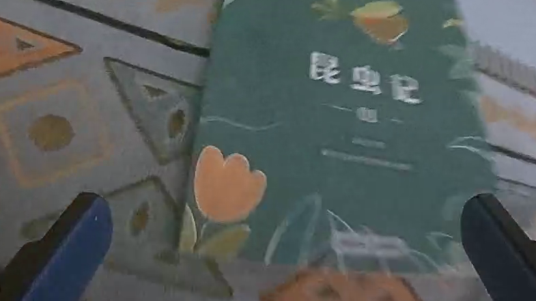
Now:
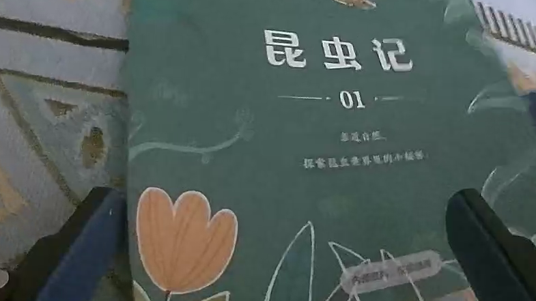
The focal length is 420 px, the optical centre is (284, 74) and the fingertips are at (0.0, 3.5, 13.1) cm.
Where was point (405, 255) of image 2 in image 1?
[381, 235]
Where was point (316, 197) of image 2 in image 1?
[326, 177]
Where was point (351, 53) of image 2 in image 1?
[375, 80]
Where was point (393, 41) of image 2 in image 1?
[409, 79]
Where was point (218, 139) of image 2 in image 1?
[263, 123]
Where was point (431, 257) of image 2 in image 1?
[399, 243]
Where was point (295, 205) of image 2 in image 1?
[309, 179]
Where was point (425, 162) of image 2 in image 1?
[411, 173]
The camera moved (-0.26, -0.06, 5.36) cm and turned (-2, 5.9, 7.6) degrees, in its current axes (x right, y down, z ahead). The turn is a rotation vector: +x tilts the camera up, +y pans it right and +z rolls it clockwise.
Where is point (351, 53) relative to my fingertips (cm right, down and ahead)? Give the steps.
Same point in image 1: (375, 80)
Lens distortion: small
Without the rotation = (375, 80) rotated by (2, -5.9, -7.6) degrees = (330, 56)
Shift in x = 330 - 351 = -21 px
Pixels from centre = 330 - 284 = 46 px
Depth = (focal length * move right - pixels from centre * move ahead) / shift = (420 * (-0.26) - 46 * 5.36) / (-21) = (-109.2 - 246.56) / (-21) = -355.76 / (-21) = 16.9 cm
Right of the camera = (x - centre x) * depth / focal length = (351 - 284) * 16.9 / 420 = 2.7 cm
Down from the camera = (y - centre y) * depth / focal length = (53 - 74) * 16.9 / 420 = -0.8 cm
Offset = (right, down, depth) - fingertips = (2.7, -0.8, 16.9) - (0.0, 3.5, 13.1) = (2.7, -4.3, 3.8) cm
Between the fingers? no
